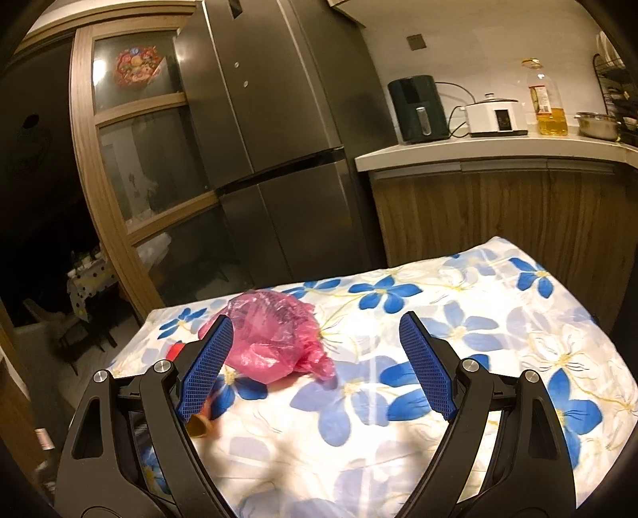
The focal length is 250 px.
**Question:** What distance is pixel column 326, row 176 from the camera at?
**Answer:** 72.0 centimeters or so.

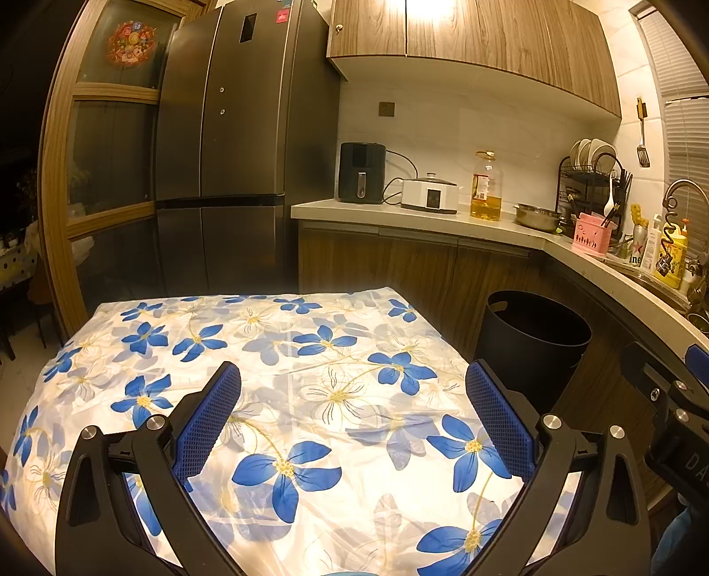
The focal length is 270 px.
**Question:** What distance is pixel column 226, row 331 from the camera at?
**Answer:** 42.8 centimeters or so.

